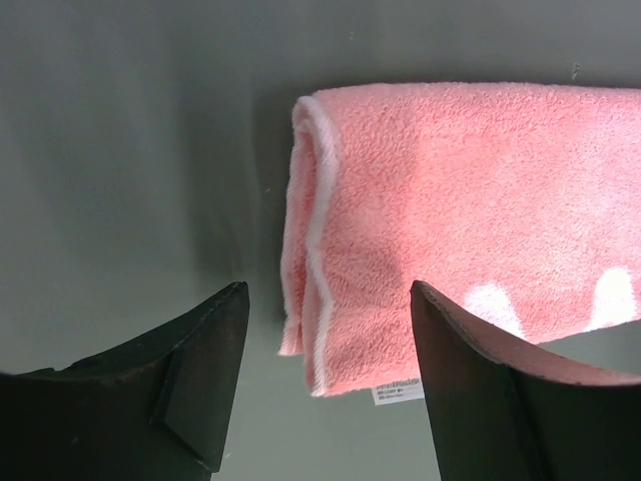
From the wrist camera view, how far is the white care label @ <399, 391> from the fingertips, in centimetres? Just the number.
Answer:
7.6
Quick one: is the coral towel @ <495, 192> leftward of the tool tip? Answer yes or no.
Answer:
No
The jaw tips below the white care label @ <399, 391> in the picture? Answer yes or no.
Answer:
No
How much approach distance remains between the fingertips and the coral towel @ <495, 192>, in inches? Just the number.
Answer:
1.1
